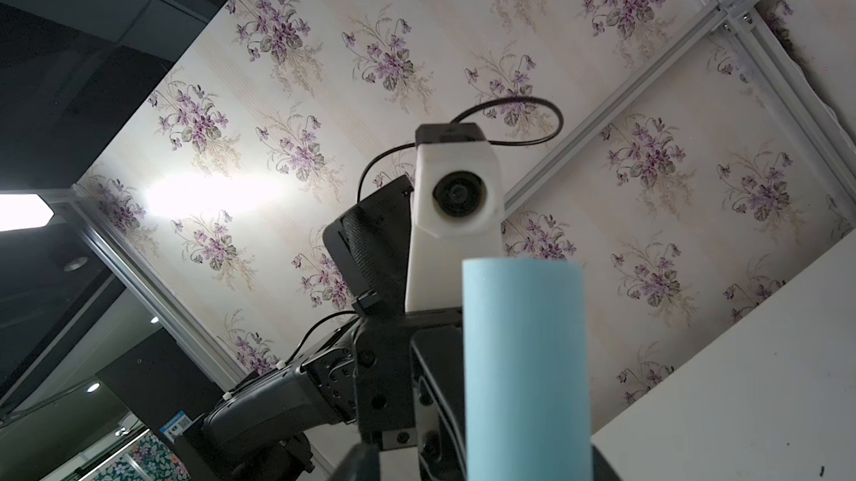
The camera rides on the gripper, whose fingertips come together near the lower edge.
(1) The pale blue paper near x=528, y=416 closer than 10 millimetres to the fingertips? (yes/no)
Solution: No.
